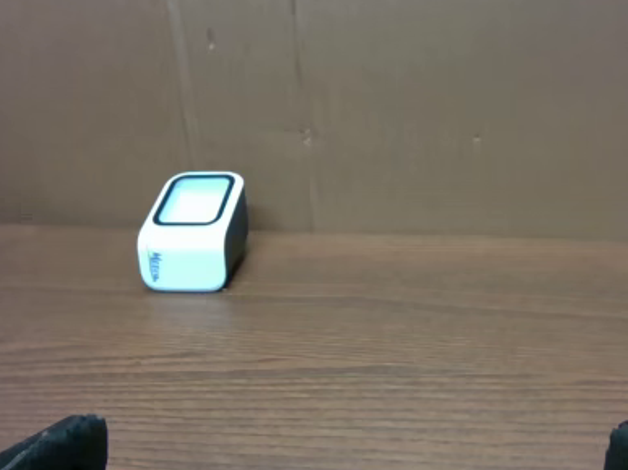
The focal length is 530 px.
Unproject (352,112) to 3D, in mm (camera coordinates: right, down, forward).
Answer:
(45, -137, 593)

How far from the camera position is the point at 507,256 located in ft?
1.831

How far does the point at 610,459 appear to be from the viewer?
0.291 feet

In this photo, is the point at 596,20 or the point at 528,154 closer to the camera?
the point at 596,20

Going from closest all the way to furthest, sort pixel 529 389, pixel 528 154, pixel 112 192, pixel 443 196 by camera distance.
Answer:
pixel 529 389 < pixel 528 154 < pixel 443 196 < pixel 112 192

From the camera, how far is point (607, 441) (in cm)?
31.2

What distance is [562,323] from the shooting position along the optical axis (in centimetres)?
43.7

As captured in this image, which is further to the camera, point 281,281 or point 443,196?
point 443,196

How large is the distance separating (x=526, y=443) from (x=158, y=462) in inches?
9.17

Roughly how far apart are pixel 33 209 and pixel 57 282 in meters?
0.228

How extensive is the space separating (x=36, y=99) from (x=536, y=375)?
0.658 metres

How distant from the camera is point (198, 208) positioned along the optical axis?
55.2cm

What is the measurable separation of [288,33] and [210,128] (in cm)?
14.8

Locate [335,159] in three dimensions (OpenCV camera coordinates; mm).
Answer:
(26, -88, 620)

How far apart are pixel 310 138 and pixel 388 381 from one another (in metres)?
0.325

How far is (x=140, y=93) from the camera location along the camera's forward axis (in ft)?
2.134

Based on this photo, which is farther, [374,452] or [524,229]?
[524,229]

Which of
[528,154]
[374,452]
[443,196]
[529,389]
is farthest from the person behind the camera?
[443,196]

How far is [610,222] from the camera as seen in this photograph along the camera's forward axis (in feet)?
1.857

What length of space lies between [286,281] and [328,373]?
0.529 feet

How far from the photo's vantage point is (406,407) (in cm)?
35.9

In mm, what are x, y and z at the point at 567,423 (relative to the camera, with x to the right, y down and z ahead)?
(167, 125, 330)

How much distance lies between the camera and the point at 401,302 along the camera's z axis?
49.0 cm
